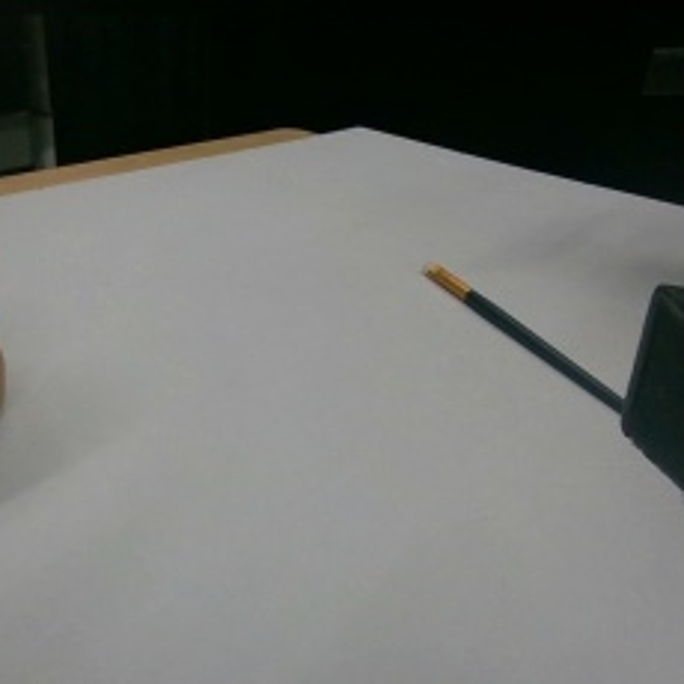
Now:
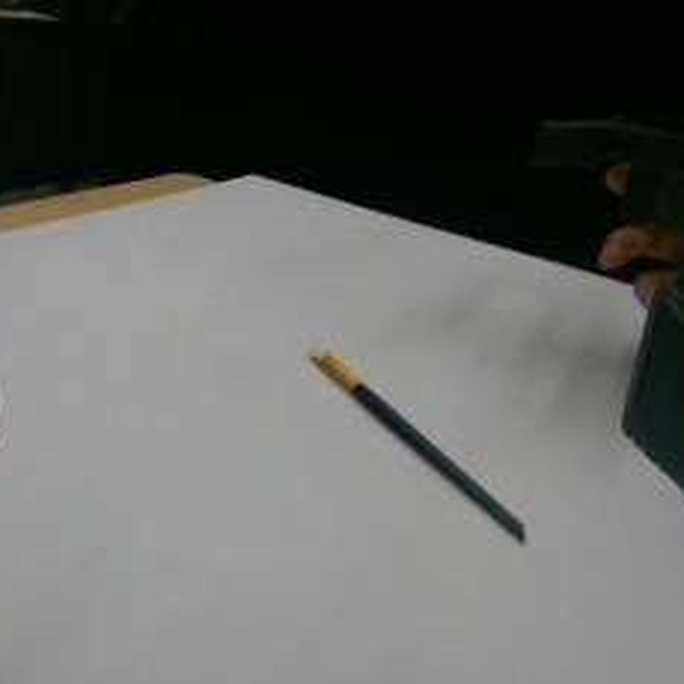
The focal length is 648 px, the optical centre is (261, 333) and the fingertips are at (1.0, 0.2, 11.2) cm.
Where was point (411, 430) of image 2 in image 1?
[524, 329]
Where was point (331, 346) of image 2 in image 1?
[444, 261]
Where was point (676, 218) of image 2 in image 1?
out of view
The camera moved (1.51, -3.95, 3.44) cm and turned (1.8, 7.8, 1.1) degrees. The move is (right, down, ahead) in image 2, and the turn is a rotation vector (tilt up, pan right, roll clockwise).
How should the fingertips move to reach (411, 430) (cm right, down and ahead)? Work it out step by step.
Same point in image 1: (524, 329)
Lens distortion: small
With the camera's turn undone = (524, 329) rotated by (-1.8, -7.8, -1.1) degrees = (426, 345)
Shift in y = 345 - 430 = -85 px
Pixels from centre = 345 - 333 = 12 px
Depth = (focal length * move down - pixels from centre * move ahead) / shift = (648 * (-3.95) - 12 * 3.44) / (-85) = (-2559.6 - 41.28) / (-85) = -2600.88 / (-85) = 30.6 cm
Right of the camera = (x - centre x) * depth / focal length = (411 - 261) * 30.6 / 648 = 7.1 cm
Down from the camera = (y - centre y) * depth / focal length = (430 - 333) * 30.6 / 648 = 4.6 cm
Offset = (right, down, depth) - fingertips = (7.1, 4.6, 30.6) - (1.0, 0.2, 11.2) = (6.1, 4.4, 19.4) cm
Between the fingers? no
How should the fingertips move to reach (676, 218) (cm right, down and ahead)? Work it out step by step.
Same point in image 1: out of view, so can't triangulate
Estimated depth ≈ 26.9 cm
Right of the camera ≈ 17.4 cm
Down from the camera ≈ -4.8 cm
Offset = (right, down, depth) - fingertips = (17.4, -4.8, 26.9) - (1.0, 0.2, 11.2) = (16.4, -5.0, 15.7) cm
Between the fingers? no
